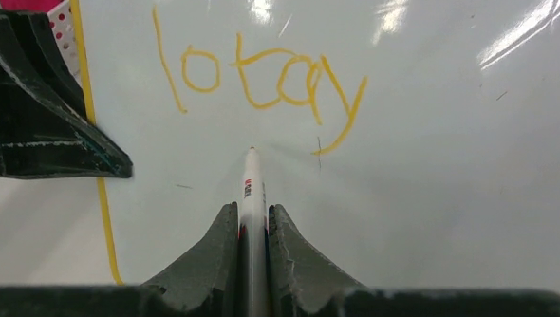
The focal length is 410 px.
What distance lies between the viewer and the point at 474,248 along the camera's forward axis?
21.6 cm

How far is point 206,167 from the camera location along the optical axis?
248 mm

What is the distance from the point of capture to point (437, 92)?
19.5 cm

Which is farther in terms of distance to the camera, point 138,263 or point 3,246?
point 3,246

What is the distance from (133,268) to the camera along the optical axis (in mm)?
295

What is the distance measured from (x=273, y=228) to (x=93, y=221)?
317 millimetres

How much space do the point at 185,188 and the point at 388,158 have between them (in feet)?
0.410

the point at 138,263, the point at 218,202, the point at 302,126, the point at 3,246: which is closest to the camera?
the point at 302,126

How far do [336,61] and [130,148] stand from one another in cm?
14.3

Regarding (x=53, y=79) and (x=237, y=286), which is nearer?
(x=237, y=286)

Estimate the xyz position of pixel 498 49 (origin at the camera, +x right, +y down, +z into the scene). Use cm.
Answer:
(9.3, -4.7, 18.1)

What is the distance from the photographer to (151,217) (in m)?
0.274

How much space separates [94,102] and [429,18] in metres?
0.201

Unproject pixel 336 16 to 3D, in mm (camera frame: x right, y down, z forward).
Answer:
(27, -67, 198)

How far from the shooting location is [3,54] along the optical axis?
226 mm

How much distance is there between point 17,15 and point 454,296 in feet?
0.980

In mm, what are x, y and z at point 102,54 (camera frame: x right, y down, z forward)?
(-108, -63, 245)

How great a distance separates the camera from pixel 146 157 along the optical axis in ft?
0.851

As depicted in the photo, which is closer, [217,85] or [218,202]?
[217,85]

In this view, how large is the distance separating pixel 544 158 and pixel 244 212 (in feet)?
0.456

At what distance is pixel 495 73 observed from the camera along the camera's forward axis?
7.25 inches

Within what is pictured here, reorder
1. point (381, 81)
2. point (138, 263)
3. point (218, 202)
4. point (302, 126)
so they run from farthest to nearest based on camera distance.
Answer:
point (138, 263)
point (218, 202)
point (302, 126)
point (381, 81)

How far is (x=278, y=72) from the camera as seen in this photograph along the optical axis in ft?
0.706
